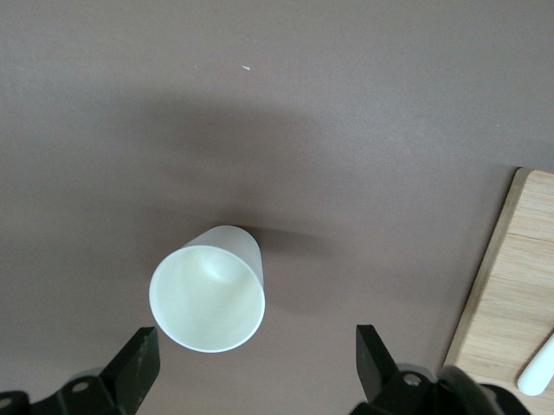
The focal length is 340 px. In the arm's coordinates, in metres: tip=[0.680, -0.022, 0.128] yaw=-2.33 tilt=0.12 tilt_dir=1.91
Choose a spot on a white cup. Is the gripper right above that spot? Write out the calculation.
White cup: pixel (206, 287)
Where the gripper would land: (265, 285)
Offset right in the picture ≈ -0.055 m
Offset up in the picture ≈ -0.030 m
Picture right, in the arm's axes = (cos(yaw), sin(yaw)) = (cos(-2.33), sin(-2.33)) = (-0.688, -0.725)
Picture up, in the arm's axes = (-sin(yaw), cos(yaw)) = (0.725, -0.688)
Move = offset right × picture right + offset up × picture up = -0.055 × (-0.688, -0.725) + (-0.030) × (0.725, -0.688) = (0.016, 0.061) m
New position = tip + move = (0.680, -0.022) + (0.016, 0.061) = (0.696, 0.039) m
Length of the move = √(0.016² + 0.061²) = 0.063 m
Lined up (within 0.02 m)? 0.063 ≥ 0.02, so no
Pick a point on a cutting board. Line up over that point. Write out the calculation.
Cutting board: pixel (506, 322)
Where the gripper would land: (265, 285)
Offset right in the picture ≈ 0.197 m
Offset up in the picture ≈ -0.064 m
Picture right, in the arm's axes = (cos(yaw), sin(yaw)) = (cos(-2.33), sin(-2.33)) = (-0.688, -0.725)
Picture up, in the arm's axes = (-sin(yaw), cos(yaw)) = (0.725, -0.688)
Move = offset right × picture right + offset up × picture up = 0.197 × (-0.688, -0.725) + (-0.064) × (0.725, -0.688) = (-0.182, -0.099) m
New position = tip + move = (0.680, -0.022) + (-0.182, -0.099) = (0.498, -0.121) m
Length of the move = √((-0.182)² + (-0.099)²) = 0.207 m
Lined up to begin with (within 0.02 m)? 0.207 ≥ 0.02, so no
